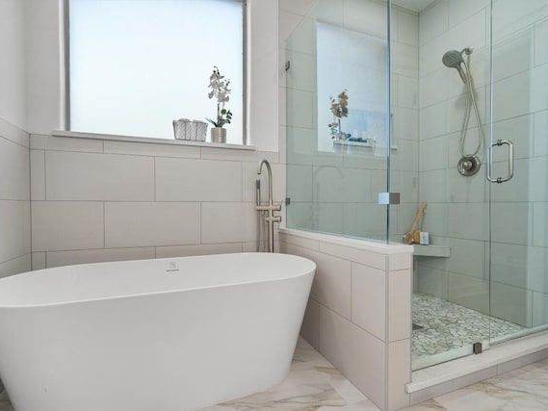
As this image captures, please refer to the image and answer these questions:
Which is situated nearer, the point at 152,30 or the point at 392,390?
the point at 392,390

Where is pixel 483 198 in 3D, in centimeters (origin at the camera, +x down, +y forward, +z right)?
(-4, 198, 142)

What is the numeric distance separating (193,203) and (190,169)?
8.8 inches

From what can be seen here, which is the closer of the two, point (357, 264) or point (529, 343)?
point (357, 264)

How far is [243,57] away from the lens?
7.28ft

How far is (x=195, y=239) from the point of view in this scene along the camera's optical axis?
195cm

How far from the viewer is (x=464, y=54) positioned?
217 centimetres

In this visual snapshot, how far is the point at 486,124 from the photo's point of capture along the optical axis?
198 cm

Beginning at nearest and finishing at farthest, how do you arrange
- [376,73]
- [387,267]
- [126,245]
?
1. [387,267]
2. [376,73]
3. [126,245]

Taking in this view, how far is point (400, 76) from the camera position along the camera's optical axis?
2070 mm

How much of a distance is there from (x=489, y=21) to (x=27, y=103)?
2921mm

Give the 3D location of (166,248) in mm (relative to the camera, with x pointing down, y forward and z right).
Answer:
(280, 1881, -697)

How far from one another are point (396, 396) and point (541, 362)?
1.00 meters

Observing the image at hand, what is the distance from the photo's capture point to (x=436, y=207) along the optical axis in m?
2.24

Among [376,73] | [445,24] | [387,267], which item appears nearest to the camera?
[387,267]

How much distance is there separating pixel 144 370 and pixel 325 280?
0.93m

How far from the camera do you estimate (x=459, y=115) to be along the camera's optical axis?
2164mm

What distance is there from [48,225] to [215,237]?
0.95 metres

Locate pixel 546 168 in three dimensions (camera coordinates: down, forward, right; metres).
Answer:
(-0.22, 1.81, 1.68)

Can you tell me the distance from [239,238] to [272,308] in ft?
2.92

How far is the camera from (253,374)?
4.23 feet

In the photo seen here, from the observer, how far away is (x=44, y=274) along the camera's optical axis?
1381 millimetres

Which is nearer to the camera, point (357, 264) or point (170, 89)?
point (357, 264)
